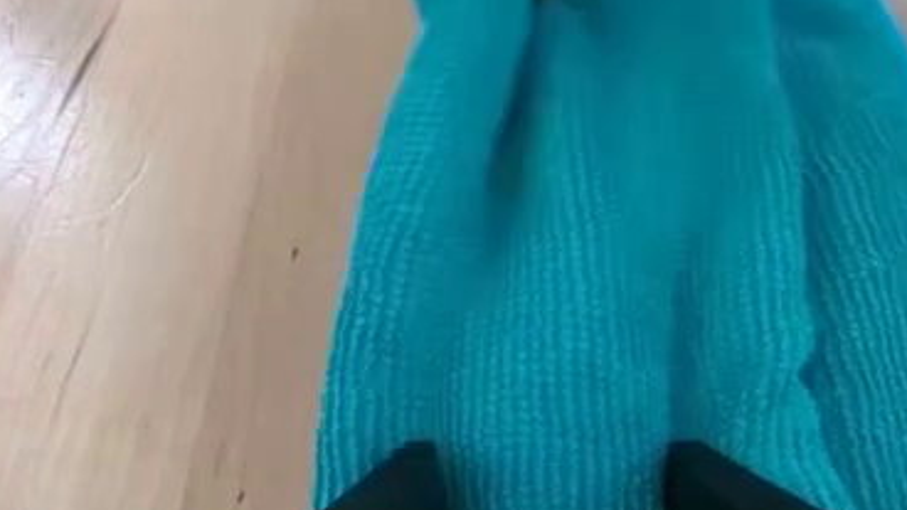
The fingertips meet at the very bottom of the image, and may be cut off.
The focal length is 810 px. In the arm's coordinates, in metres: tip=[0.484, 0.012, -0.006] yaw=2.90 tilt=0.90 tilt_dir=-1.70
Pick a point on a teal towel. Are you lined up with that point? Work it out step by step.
Teal towel: pixel (683, 250)
Spot straight below the gripper: (561, 507)
Error right in the image ≈ 0.022 m
Error up in the image ≈ 0.045 m
Image right, in the arm's axes = (cos(yaw), sin(yaw)) = (cos(2.90), sin(2.90)) = (-0.971, 0.239)
Image up, in the arm's axes = (-sin(yaw), cos(yaw)) = (-0.239, -0.971)
Move = error right × image right + error up × image up = 0.022 × (-0.971, 0.239) + 0.045 × (-0.239, -0.971) = (-0.032, -0.038) m
Target = tip + move = (0.484, 0.012) + (-0.032, -0.038) = (0.452, -0.026) m
Length of the move = √((-0.032)² + (-0.038)²) = 0.050 m
Lined up (within 0.02 m)? 0.050 ≥ 0.02, so no
